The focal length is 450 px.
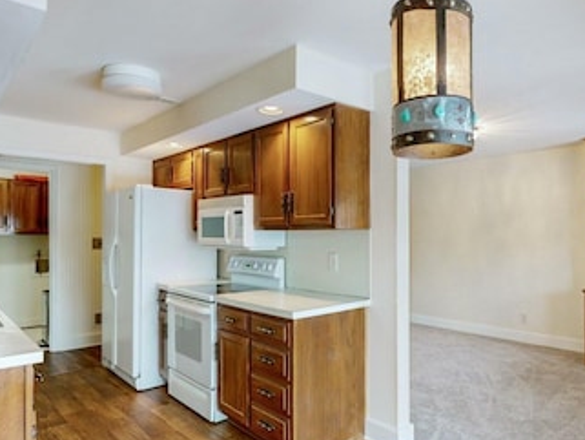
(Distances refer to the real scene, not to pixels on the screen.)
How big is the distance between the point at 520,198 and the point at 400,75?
4.88 metres

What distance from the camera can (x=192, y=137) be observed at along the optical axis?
4049mm

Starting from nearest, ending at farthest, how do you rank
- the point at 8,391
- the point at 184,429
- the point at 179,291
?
the point at 8,391
the point at 184,429
the point at 179,291

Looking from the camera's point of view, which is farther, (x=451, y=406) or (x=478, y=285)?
(x=478, y=285)

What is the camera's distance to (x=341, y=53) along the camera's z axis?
2.71 meters

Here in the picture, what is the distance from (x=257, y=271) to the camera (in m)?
3.85

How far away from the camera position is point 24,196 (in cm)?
596

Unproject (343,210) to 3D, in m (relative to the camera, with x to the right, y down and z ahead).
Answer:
(0.35, -0.05, 2.90)

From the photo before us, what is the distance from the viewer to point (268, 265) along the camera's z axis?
3752mm

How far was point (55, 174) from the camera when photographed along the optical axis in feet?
17.4

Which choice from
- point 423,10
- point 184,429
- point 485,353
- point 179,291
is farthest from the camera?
point 485,353

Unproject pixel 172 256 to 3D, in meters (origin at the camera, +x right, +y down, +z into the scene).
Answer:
(-1.05, 0.34, 4.23)

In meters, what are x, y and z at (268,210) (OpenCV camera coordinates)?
(-0.15, -0.06, 3.45)

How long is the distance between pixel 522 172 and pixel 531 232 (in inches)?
29.2

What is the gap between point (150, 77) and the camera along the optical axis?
317 cm

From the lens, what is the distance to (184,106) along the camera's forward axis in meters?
3.85

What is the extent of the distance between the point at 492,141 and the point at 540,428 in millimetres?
3003

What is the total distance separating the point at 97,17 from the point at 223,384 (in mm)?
2304

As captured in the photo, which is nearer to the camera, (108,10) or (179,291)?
(108,10)

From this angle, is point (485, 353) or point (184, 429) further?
point (485, 353)

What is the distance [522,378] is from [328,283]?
2.15 metres

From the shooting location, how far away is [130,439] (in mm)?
2993

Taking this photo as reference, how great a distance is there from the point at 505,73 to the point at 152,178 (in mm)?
3819
